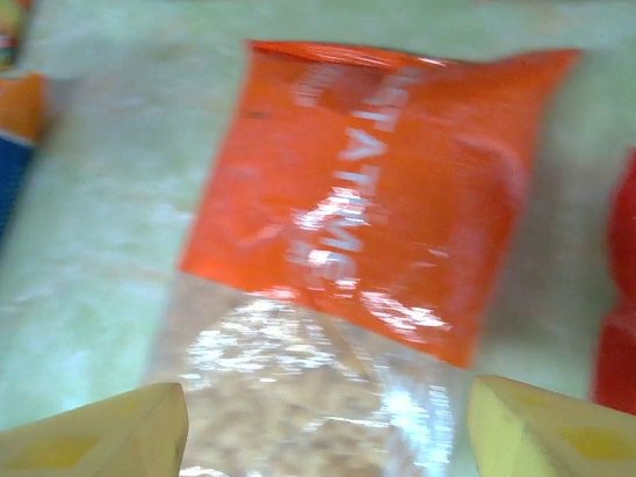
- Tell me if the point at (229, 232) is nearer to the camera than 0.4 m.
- yep
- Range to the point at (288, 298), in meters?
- About 0.209 m from the camera.
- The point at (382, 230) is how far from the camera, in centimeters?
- Somewhere near 18.9 cm.
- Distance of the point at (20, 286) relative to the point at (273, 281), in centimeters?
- ~24.8 cm
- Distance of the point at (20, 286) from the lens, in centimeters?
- The point at (20, 286) sits about 34.6 cm away.
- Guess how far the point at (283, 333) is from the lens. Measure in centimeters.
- Around 21.4 cm.
